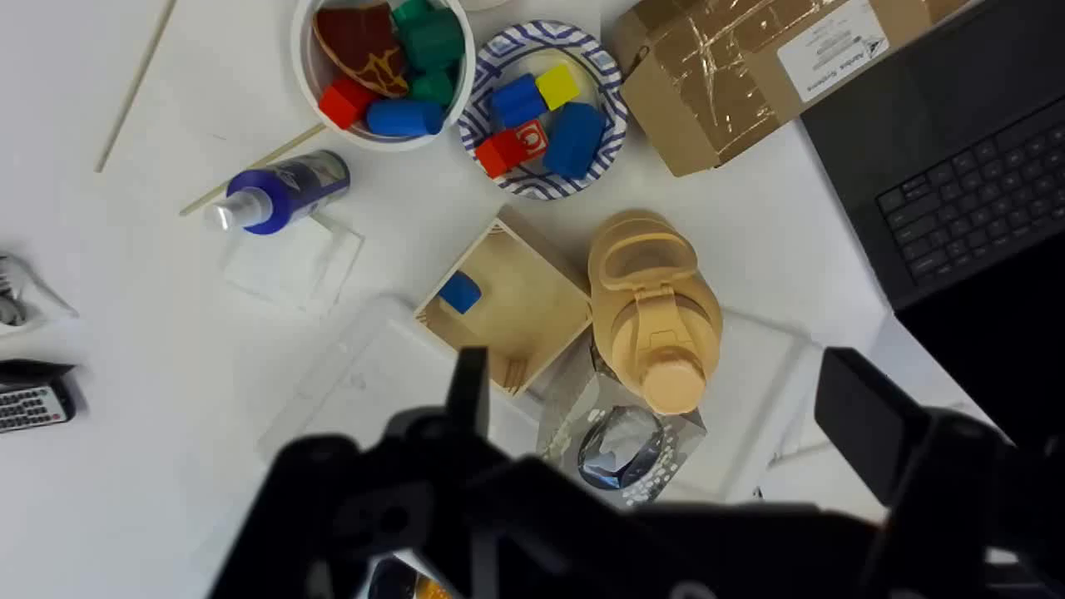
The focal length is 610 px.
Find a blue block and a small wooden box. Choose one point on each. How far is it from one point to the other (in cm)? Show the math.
Blue block: pixel (578, 123), depth ≈ 53.9 cm
Small wooden box: pixel (530, 314), depth ≈ 63.4 cm
Offset across the image ≈ 17.6 cm
Depth offset = 63.4 − 53.9 = 9.5 cm
Straight-line distance = √(offset across the image² + depth offset²) = √(17.6² + 9.5²) = 20.0 cm
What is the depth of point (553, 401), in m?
0.624
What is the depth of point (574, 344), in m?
0.645
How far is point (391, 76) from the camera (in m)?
0.524
